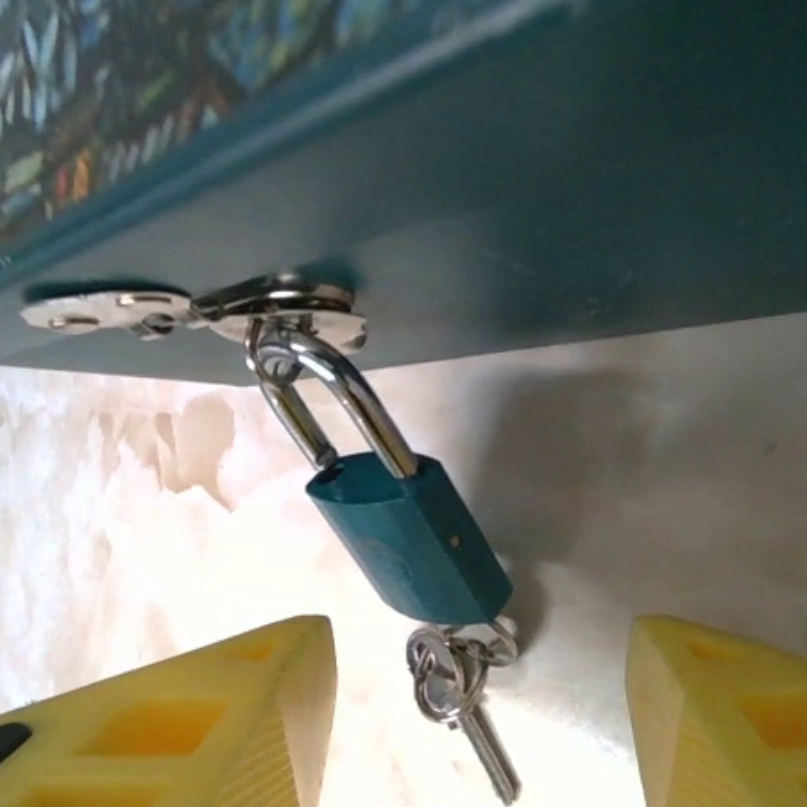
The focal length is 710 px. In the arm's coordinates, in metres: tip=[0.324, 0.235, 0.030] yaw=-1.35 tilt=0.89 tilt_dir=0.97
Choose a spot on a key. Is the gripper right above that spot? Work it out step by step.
Key: at (485, 748)
Spot straight below the gripper: (560, 630)
Offset right in the picture: about -0.015 m
Offset up in the picture: about -0.020 m
Picture right, in the arm's axes = (cos(yaw), sin(yaw)) = (cos(-1.35), sin(-1.35)) = (0.219, -0.976)
Picture up, in the arm's axes = (-sin(yaw), cos(yaw)) = (0.976, 0.219)
Move = offset right * picture right + offset up * picture up = -0.015 * (0.219, -0.976) + (-0.020) * (0.976, 0.219) = (-0.023, 0.010) m
Goal = tip + move = (0.324, 0.235) + (-0.023, 0.010) = (0.301, 0.245) m
Length of the move = sqrt((-0.023)^2 + 0.010^2) = 0.025 m
Lined up (within 0.02 m)? 0.025 >= 0.02, so no
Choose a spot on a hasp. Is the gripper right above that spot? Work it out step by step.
Hasp: at (201, 306)
Spot straight below the gripper: (560, 630)
Offset right in the picture: about -0.004 m
Offset up in the picture: about 0.040 m
Picture right, in the arm's axes = (cos(yaw), sin(yaw)) = (cos(-1.35), sin(-1.35)) = (0.219, -0.976)
Picture up, in the arm's axes = (-sin(yaw), cos(yaw)) = (0.976, 0.219)
Move = offset right * picture right + offset up * picture up = -0.004 * (0.219, -0.976) + 0.040 * (0.976, 0.219) = (0.038, 0.013) m
Goal = tip + move = (0.324, 0.235) + (0.038, 0.013) = (0.362, 0.248) m
Length of the move = sqrt(0.038^2 + 0.013^2) = 0.040 m
Lined up (within 0.02 m)? 0.040 >= 0.02, so no
